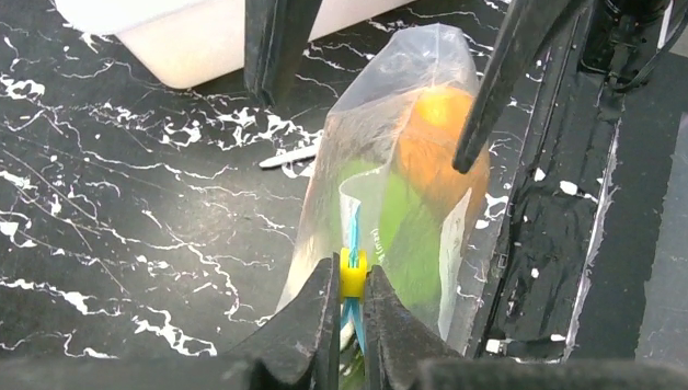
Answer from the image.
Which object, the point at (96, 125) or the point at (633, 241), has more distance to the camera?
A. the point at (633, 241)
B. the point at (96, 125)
B.
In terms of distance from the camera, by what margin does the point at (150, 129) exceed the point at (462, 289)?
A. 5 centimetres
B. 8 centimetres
B.
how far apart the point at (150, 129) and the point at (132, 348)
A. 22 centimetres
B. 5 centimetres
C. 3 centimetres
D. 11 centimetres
A.
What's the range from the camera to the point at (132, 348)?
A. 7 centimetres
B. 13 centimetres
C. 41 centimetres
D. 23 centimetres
C.
